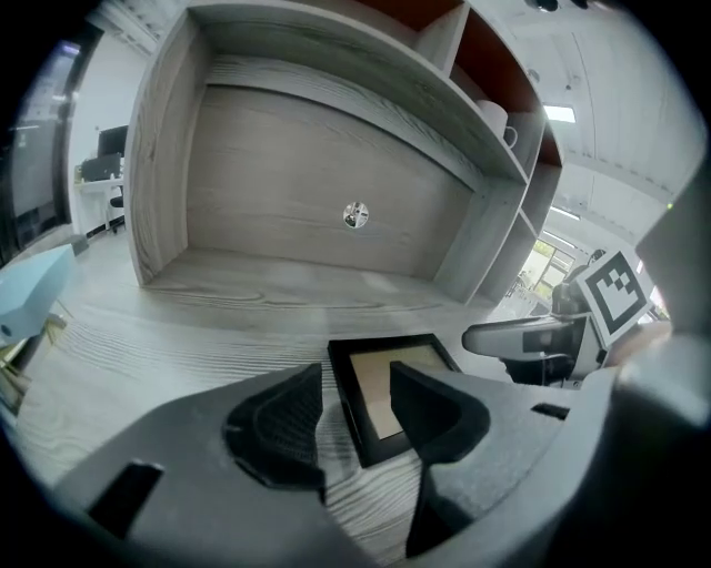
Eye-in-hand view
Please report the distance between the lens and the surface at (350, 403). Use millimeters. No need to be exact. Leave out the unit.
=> 117
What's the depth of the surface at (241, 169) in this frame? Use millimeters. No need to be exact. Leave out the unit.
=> 199
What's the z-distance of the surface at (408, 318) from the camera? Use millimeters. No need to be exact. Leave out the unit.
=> 263
